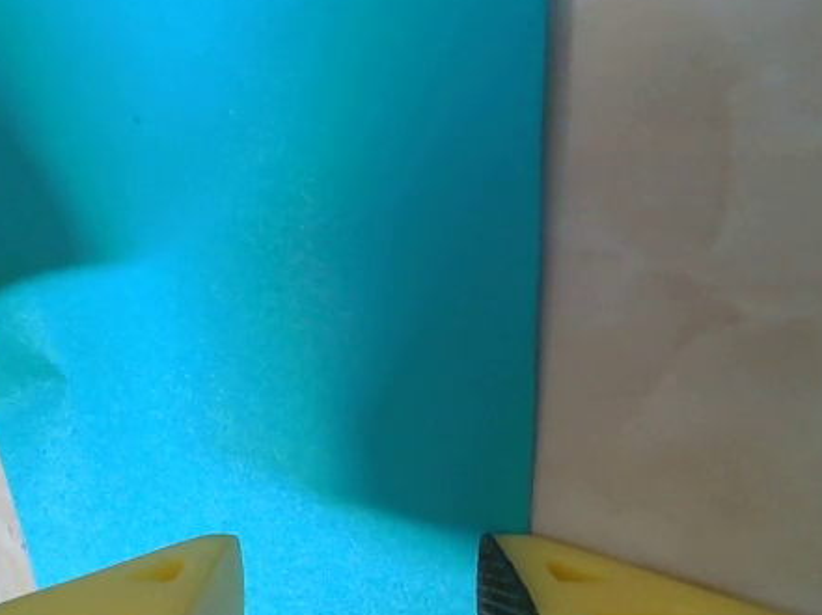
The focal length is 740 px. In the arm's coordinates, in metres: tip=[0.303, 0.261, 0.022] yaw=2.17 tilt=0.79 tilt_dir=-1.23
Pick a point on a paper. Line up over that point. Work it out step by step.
Paper: at (273, 174)
Going straight down, the gripper lands at: (420, 536)
Gap right in the image ≈ -0.023 m
Gap up in the image ≈ 0.048 m
Image right, in the arm's axes = (cos(yaw), sin(yaw)) = (cos(2.17), sin(2.17)) = (-0.564, 0.826)
Image up, in the arm's axes = (-sin(yaw), cos(yaw)) = (-0.826, -0.564)
Move = gap right × image right + gap up × image up = -0.023 × (-0.564, 0.826) + 0.048 × (-0.826, -0.564) = (-0.027, -0.046) m
Goal = tip + move = (0.303, 0.261) + (-0.027, -0.046) = (0.276, 0.215) m
Length of the move = √((-0.027)² + (-0.046)²) = 0.053 m
Lined up before the move (within 0.02 m)? 0.053 ≥ 0.02, so no
